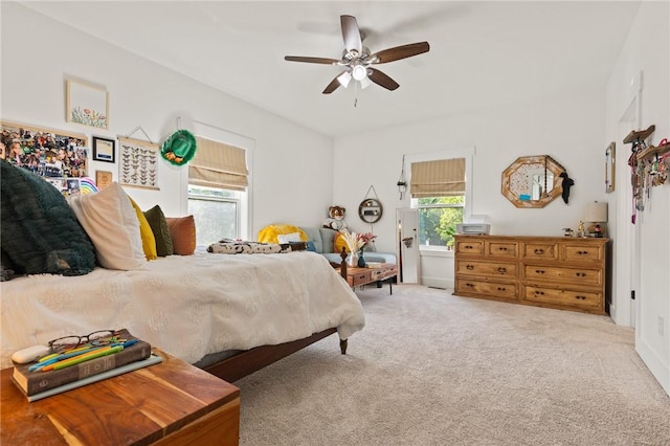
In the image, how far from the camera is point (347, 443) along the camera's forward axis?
154 cm

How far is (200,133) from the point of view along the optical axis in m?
4.09

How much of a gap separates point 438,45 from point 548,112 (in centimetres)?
237

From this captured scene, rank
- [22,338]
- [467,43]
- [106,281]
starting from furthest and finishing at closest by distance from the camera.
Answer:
[467,43]
[106,281]
[22,338]

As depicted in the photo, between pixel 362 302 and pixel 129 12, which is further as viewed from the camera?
pixel 362 302

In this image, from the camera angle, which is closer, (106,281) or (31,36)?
(106,281)

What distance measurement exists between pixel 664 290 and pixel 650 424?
2.77ft

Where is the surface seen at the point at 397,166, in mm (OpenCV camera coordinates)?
(1084, -974, 5891)

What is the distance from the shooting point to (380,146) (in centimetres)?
607

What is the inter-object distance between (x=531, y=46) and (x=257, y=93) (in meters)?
3.13

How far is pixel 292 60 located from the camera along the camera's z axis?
2924 millimetres

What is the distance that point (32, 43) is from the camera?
108 inches

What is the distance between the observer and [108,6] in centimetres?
270

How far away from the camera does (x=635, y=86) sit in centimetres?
275

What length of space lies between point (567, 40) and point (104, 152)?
444 centimetres

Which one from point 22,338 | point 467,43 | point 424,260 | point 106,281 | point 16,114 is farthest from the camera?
point 424,260

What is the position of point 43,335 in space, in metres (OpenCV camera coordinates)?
(-0.97, 0.37, 1.13)

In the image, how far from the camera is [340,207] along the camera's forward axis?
637 cm

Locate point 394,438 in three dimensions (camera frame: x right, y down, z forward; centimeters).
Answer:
(28, 100, 158)

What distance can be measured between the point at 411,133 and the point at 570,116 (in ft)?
7.23

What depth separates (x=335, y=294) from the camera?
2.47 meters

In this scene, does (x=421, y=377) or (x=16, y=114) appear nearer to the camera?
(x=421, y=377)

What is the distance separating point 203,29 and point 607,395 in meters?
4.01
